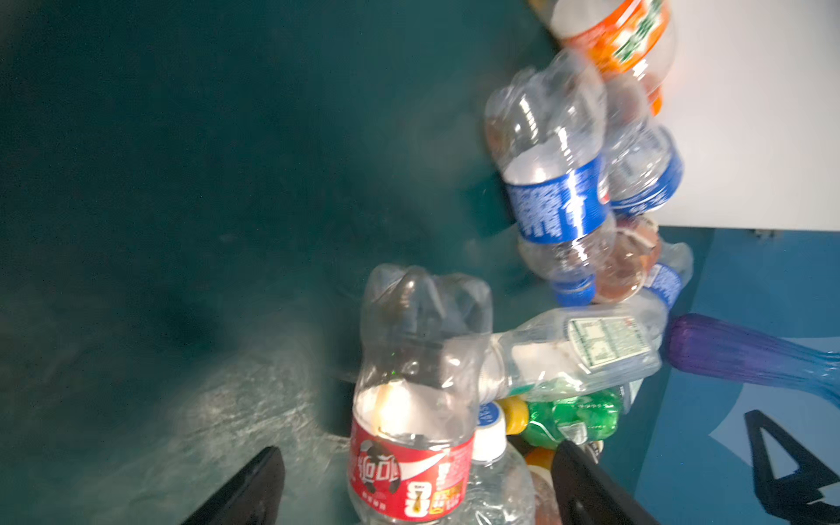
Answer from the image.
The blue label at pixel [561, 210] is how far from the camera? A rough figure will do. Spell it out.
One hundred seventy millimetres.
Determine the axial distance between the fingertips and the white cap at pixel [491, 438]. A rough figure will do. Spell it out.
Fifty-three millimetres.
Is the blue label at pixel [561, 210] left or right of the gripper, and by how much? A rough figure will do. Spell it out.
Right eighty-seven millimetres.
